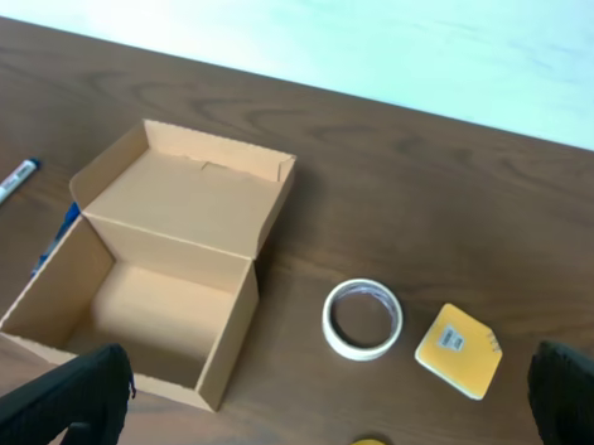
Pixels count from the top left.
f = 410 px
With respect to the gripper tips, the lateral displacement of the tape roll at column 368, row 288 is 48 mm to the right.
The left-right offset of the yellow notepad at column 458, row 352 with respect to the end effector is 145 mm to the right.
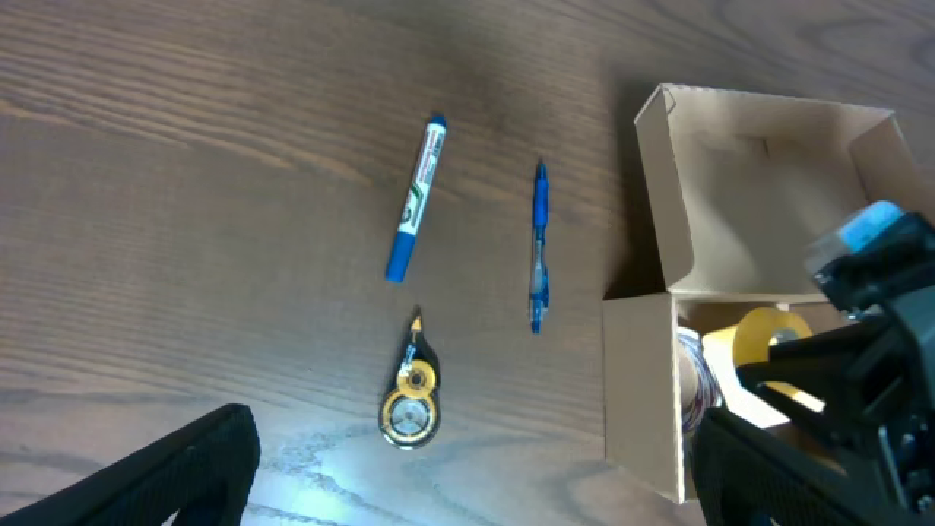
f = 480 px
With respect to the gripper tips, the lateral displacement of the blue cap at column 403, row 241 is 52 mm to the left.
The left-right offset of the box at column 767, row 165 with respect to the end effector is 221 mm to the right.
